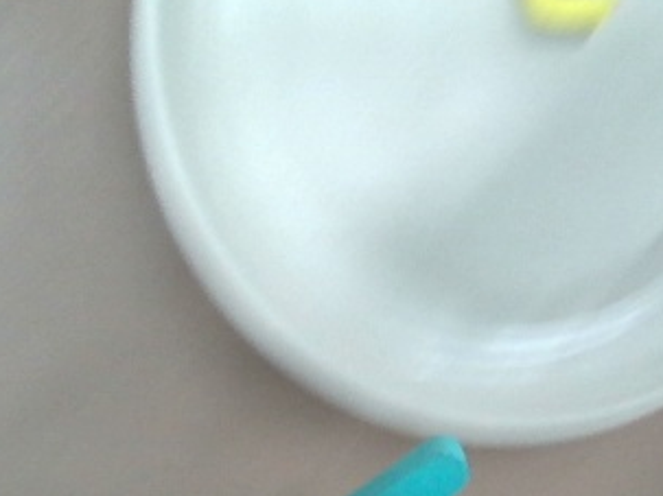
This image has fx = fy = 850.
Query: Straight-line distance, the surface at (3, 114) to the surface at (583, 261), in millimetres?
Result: 160
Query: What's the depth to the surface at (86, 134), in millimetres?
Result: 228
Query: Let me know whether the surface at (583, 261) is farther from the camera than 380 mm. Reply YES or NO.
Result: NO
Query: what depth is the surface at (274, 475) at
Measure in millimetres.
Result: 252
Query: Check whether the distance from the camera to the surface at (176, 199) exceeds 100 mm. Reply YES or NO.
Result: YES
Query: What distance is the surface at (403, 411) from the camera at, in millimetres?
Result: 228
